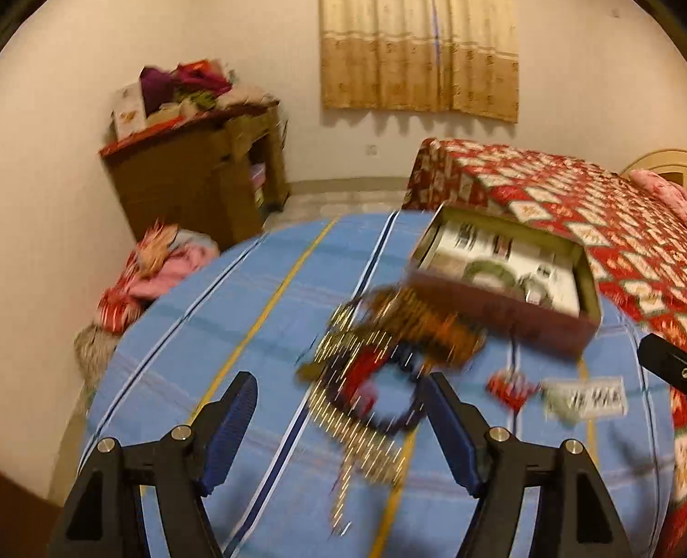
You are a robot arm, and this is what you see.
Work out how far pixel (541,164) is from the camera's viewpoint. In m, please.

Roughly 0.886 m from the viewpoint.

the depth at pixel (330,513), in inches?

Depth: 4.9 in.

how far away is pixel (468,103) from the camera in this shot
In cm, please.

Depth: 162.5 cm.

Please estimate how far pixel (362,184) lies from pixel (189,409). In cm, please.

Straight line: 217.7 cm.

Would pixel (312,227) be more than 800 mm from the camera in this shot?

no

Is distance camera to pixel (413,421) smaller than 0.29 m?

yes

